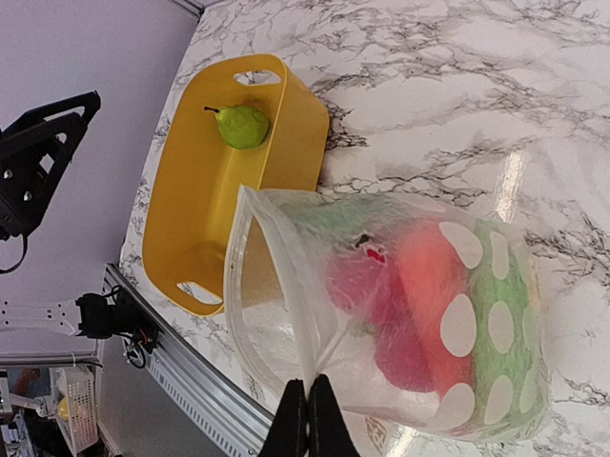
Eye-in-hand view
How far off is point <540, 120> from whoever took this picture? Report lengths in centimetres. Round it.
26 cm.

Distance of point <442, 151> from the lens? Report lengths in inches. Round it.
13 in.

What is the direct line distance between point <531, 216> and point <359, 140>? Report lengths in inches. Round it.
9 in.

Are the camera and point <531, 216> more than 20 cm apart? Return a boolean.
True

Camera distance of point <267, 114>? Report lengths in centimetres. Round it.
47 cm.

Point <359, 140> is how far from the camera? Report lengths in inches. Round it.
15 in.

